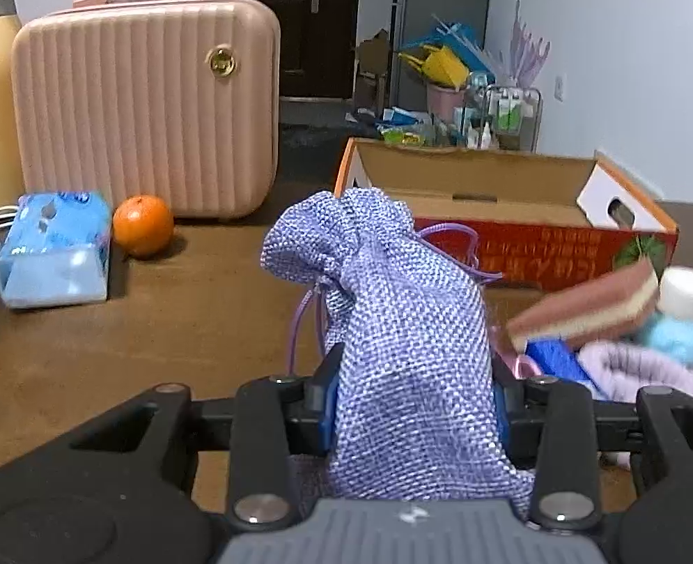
**Question:** Can you estimate how far the pink suitcase near x=147, y=111 is from pixel x=127, y=383?
**Answer:** 11.1in

**Question:** Compute the depth of the wooden table near x=106, y=355 in camera coordinates.
**Answer:** 14.3in

**Question:** Depth to the blue ball near x=675, y=339, please.
**Answer:** 12.0in

**Question:** For this image, determine the depth of the striped sponge near x=586, y=309.
**Answer:** 12.3in

**Question:** Which is more close to camera, the purple woven drawstring pouch near x=405, y=321 or the pink suitcase near x=147, y=111?
**Answer:** The purple woven drawstring pouch

**Question:** How far back from the lens is pixel x=574, y=283?
**Answer:** 17.7in

